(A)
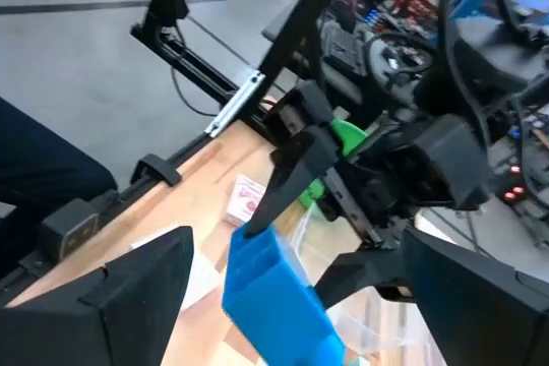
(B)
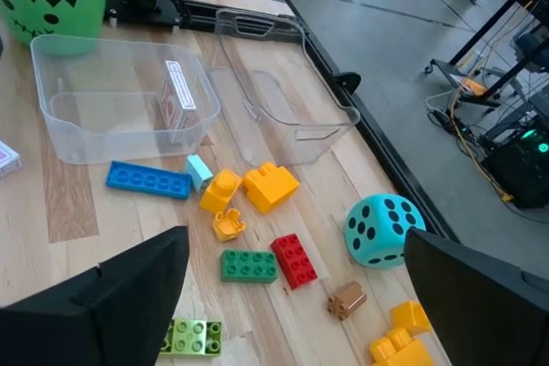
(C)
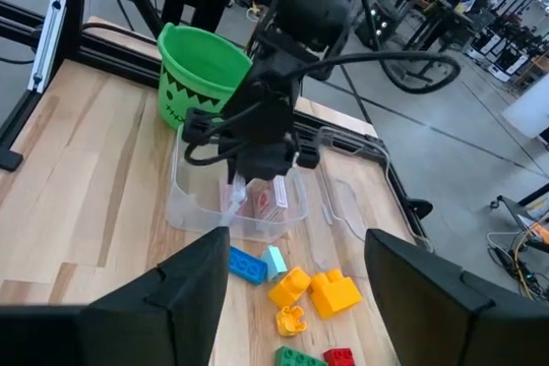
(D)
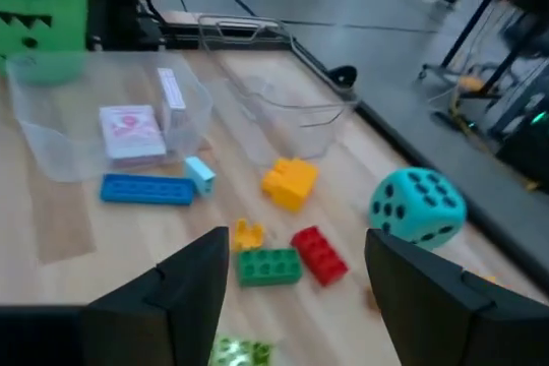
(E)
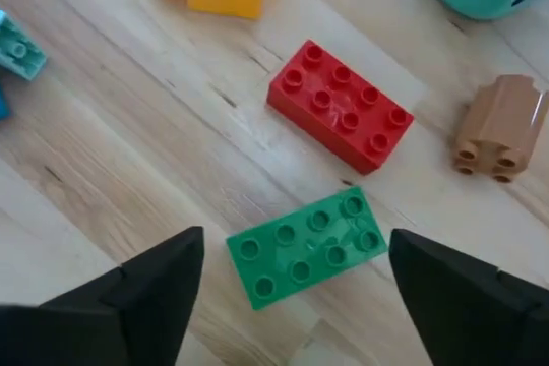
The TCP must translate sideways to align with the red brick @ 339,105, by 2cm to the right.
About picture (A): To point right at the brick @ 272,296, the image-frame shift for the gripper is down.
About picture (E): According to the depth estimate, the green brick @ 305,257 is 14cm from the camera.
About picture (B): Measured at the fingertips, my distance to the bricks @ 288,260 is 31cm.
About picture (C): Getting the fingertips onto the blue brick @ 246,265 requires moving 4cm to the left, 21cm down and 29cm forward.
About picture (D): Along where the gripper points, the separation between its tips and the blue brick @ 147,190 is 25cm.
